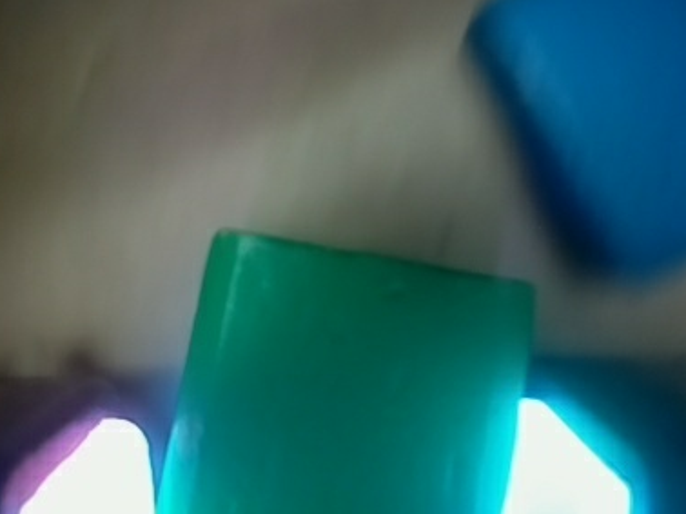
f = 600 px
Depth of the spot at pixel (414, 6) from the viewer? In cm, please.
9.7 centimetres
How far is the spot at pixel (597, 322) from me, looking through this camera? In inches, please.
3.9 inches
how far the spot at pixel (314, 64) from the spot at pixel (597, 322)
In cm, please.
6.2 centimetres
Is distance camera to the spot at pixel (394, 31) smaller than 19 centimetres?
yes
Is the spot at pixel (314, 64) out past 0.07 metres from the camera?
yes
